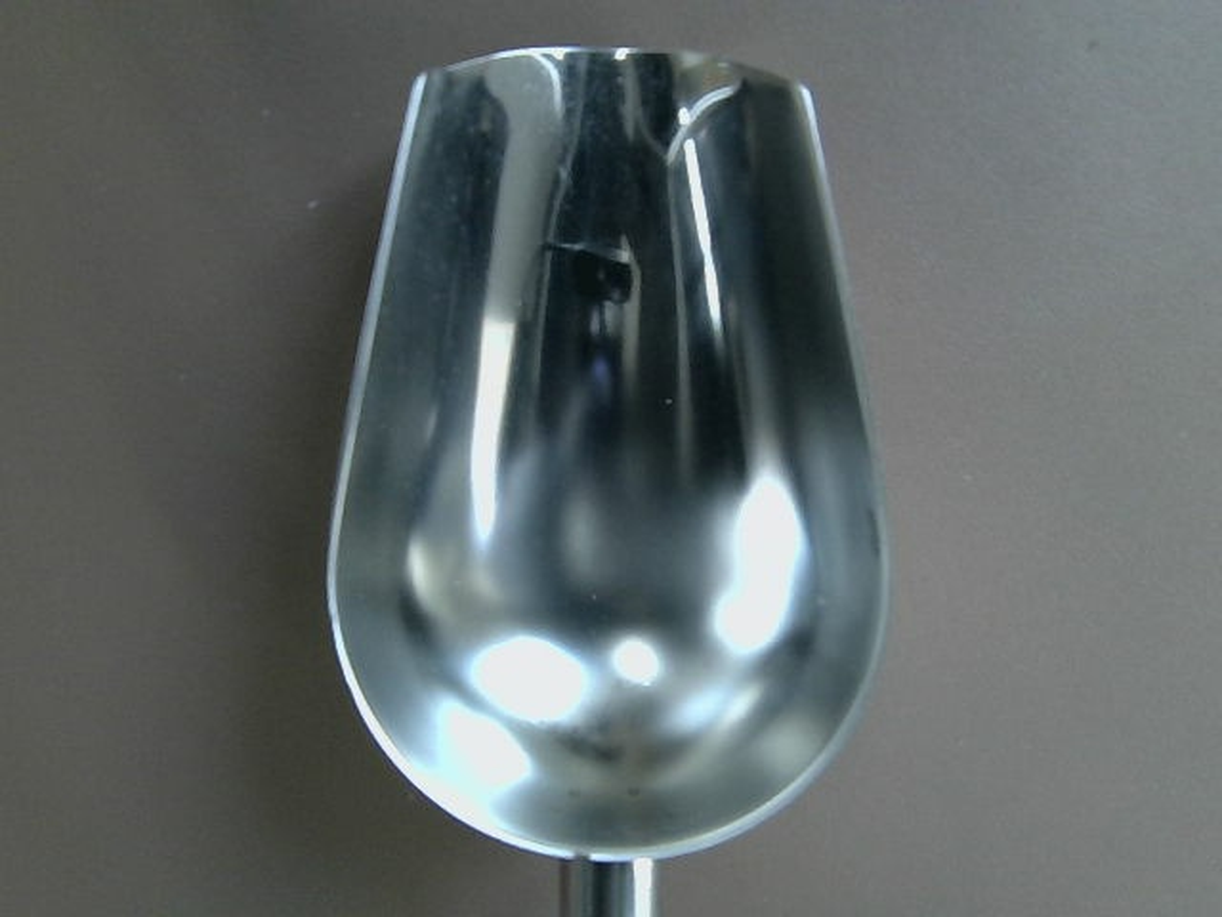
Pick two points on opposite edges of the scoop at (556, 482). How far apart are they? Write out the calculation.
Actual size ≈ 9.7 cm
Opposite edges: (338, 482), (875, 482)
Apparent size = 875 - 338 = 537 px
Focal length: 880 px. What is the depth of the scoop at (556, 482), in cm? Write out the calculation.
Distance from the camera = focal length × actual size / apparent size = 880 × 9.7 / 537 = 15.9 cm
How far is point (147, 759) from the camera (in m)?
0.206
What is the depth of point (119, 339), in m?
0.188
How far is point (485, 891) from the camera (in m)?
0.212
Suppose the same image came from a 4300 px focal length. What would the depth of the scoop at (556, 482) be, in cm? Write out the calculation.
Distance from the camera = focal length × actual size / apparent size = 4300 × 9.7 / 537 = 77.7 cm
